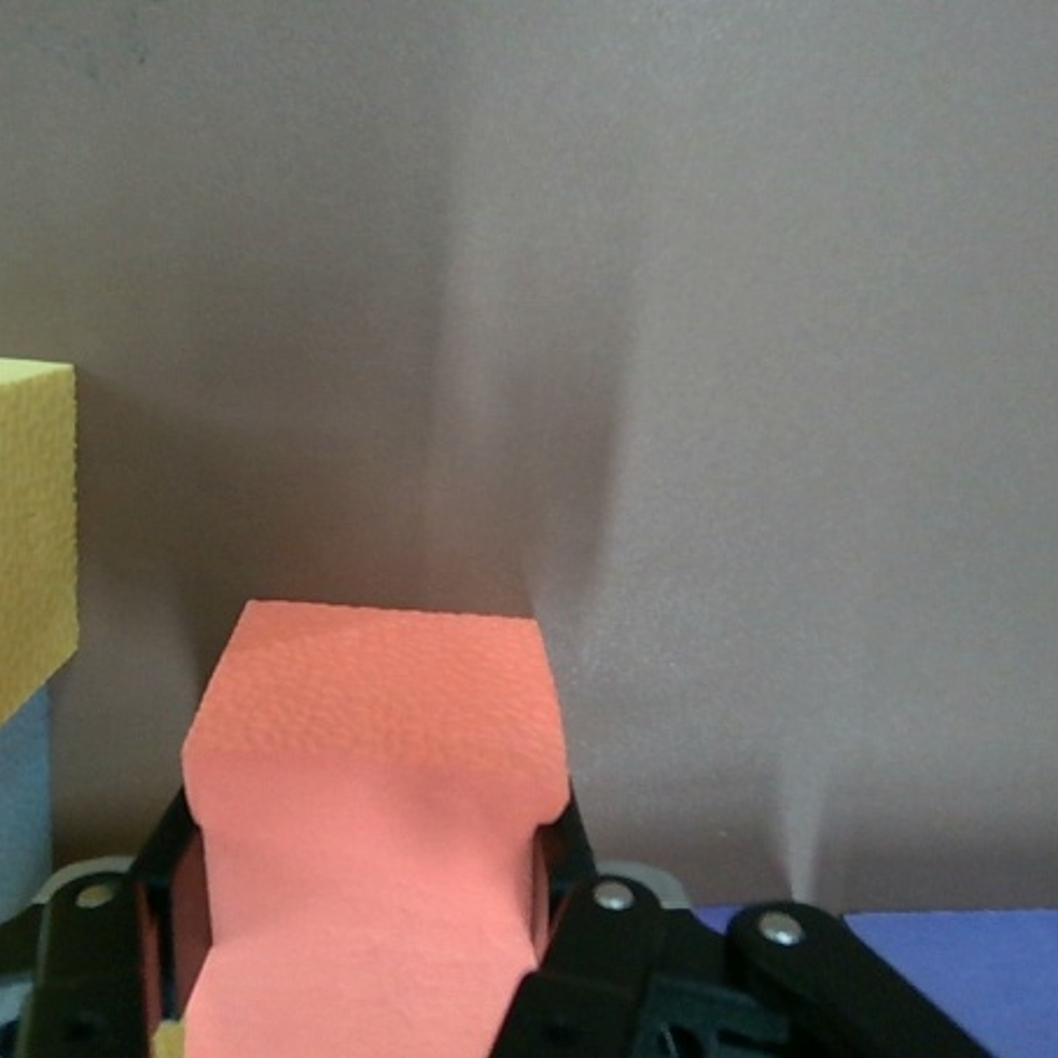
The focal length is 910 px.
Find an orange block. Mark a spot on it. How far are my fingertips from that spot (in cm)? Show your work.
Where the fingertips would meet: at (378, 850), depth ≈ 16.4 cm
Orange block: at (377, 753), depth ≈ 12.9 cm
Forward = object depth − fingertip depth = 12.9 − 16.4 = -3.5 cm
Right of the fingertips ≈ 0.2 cm
Down from the fingertips ≈ -2.7 cm
Distance = √(forward² + right² + down²) = √((-3.5)² + 0.2² + (-2.7)²) = 4.4 cm
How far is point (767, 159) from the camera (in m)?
0.16
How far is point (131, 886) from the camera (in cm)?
11.8
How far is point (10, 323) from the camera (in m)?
0.17
